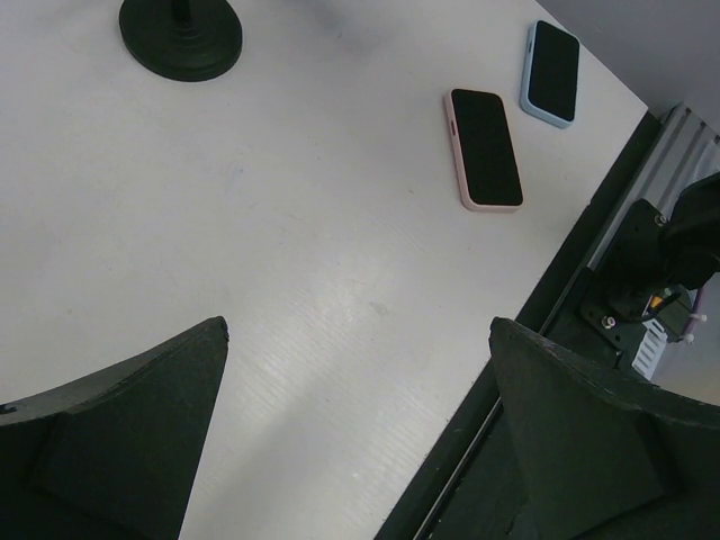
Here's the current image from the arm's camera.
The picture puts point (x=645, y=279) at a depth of 47 cm.
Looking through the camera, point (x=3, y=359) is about 32 cm away.
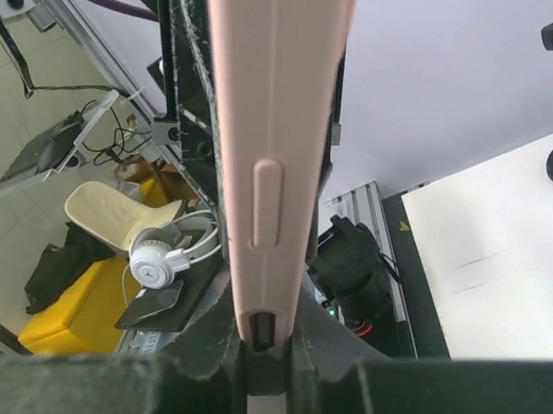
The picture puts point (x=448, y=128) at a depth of 73 cm.
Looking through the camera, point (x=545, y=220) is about 53 cm away.
